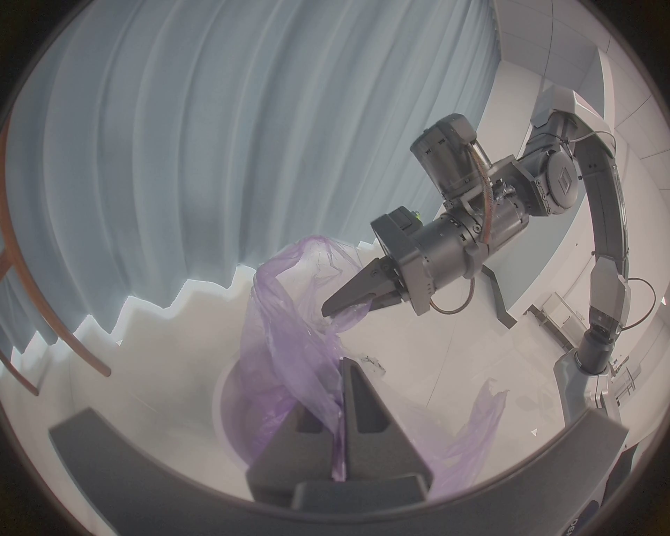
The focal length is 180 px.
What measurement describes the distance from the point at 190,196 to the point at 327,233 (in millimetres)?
589

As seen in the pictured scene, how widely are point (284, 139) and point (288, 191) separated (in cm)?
17.2

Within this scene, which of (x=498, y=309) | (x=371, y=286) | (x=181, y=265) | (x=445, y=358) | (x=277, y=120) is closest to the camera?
(x=371, y=286)

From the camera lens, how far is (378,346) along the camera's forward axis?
586 millimetres

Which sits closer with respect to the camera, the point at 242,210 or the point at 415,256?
the point at 415,256

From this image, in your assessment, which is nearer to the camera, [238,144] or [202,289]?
[238,144]

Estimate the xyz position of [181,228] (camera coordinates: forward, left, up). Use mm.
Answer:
(406, 428, 114)

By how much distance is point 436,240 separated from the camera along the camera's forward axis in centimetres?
14.3

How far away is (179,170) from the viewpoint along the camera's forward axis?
310 millimetres

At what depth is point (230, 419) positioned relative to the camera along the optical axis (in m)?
0.174

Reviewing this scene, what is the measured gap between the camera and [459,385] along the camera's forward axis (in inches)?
21.26

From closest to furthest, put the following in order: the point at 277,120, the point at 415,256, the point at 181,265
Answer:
the point at 415,256 → the point at 277,120 → the point at 181,265

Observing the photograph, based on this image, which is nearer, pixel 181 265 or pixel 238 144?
pixel 238 144

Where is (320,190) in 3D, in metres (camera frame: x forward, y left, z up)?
(0.608, 0.052, 0.279)

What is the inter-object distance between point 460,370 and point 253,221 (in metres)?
0.974

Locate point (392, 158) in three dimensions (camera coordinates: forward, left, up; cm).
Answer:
(76.7, -27.6, 52.9)

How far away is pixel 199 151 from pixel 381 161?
70.9 cm

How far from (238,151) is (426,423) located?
0.872m

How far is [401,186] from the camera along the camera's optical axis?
38.41 inches

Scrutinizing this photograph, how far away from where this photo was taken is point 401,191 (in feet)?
3.310

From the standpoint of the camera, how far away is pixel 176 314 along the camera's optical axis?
420mm

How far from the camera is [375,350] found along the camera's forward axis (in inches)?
22.28

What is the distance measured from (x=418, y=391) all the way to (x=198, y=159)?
2.909 ft
